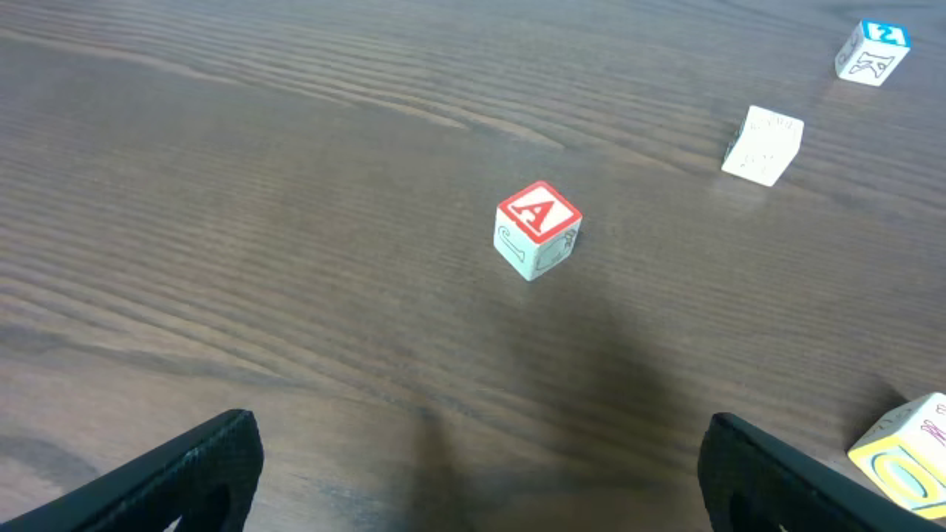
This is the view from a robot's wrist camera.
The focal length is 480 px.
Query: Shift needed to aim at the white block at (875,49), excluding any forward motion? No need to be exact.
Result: The move is 275 millimeters right and 63 millimeters up.
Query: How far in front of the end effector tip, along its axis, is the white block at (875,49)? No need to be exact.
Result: The white block at (875,49): 291 millimeters.
